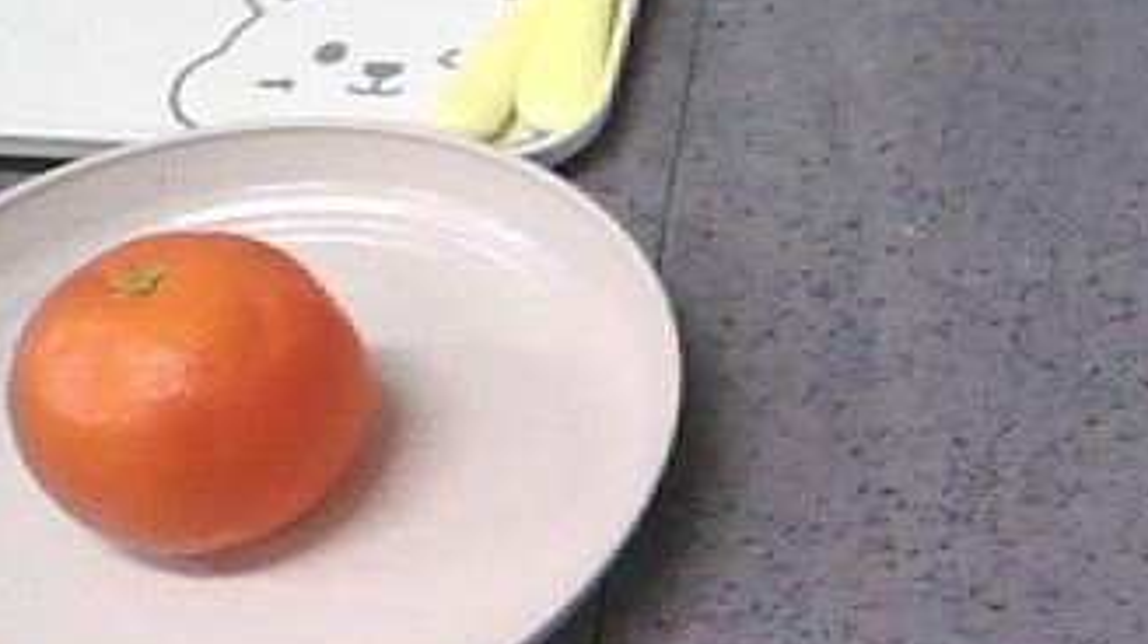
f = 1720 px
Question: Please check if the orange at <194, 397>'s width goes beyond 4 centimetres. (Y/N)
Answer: Y

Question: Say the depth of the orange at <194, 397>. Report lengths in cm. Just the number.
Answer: 35.1

